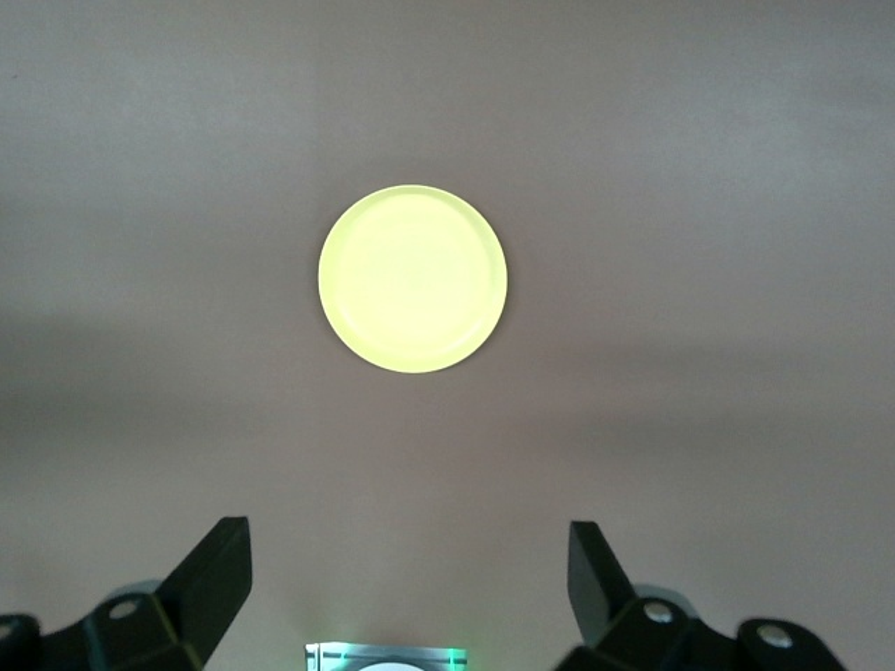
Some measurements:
- Check whether the yellow plate at pixel (411, 278) sits less than 50 cm away from the jaw tips. (yes/no)
- yes
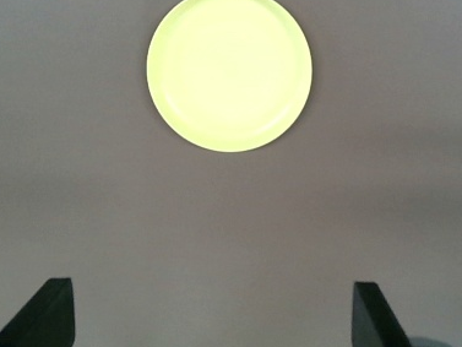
- Check whether the yellow plate at pixel (228, 66) sits less than 82 cm away from the jaw tips. (yes/no)
- yes
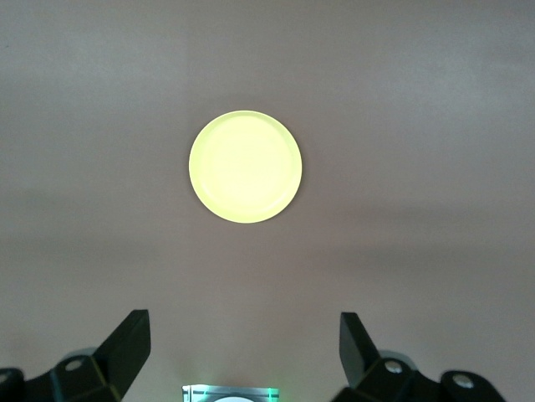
- Check whether the yellow plate at pixel (246, 167) sits less than 30 cm away from the jaw tips. (yes/no)
- no
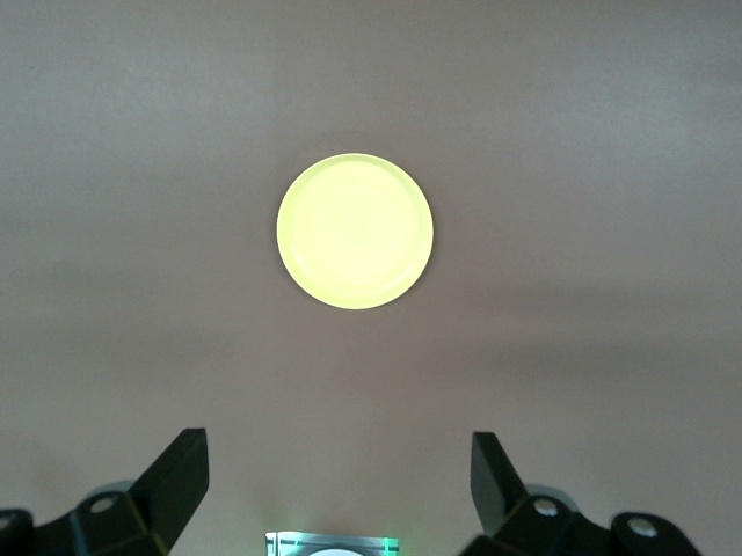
- Check whether the yellow plate at pixel (354, 231) sits less than 67 cm away from the jaw tips. (yes/no)
- yes
